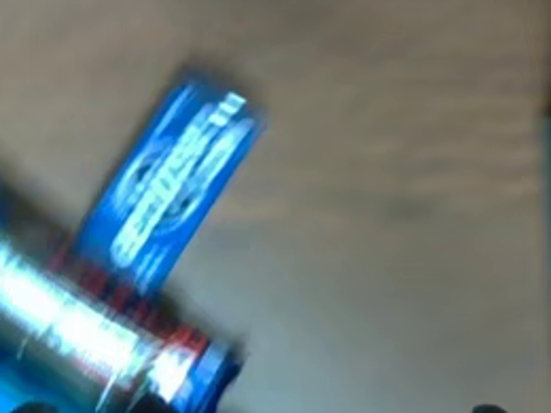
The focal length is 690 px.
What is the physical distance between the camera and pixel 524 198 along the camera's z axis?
0.316 meters

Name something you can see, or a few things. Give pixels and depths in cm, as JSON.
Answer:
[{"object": "snack bars", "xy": [30, 312], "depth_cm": 25.6}]

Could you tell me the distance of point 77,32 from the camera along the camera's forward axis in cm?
28.6

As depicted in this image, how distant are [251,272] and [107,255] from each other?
6.4 centimetres

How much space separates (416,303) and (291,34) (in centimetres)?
13.2

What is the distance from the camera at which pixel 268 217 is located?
0.301 meters

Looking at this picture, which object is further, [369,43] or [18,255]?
[369,43]

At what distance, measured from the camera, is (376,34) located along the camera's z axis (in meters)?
0.302

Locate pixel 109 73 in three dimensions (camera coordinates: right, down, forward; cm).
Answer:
(-7.1, -5.7, 28.9)

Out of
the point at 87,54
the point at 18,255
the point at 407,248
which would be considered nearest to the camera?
the point at 18,255

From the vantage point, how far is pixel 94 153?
0.290 metres

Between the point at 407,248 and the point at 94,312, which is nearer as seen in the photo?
the point at 94,312

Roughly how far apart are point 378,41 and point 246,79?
0.198 ft

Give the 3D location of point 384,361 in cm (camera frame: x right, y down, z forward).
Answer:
(4.9, 6.9, 31.3)

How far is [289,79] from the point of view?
29.8 cm

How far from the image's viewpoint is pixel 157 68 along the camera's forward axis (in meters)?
0.291

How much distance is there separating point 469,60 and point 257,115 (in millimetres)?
98

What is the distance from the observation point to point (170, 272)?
298mm
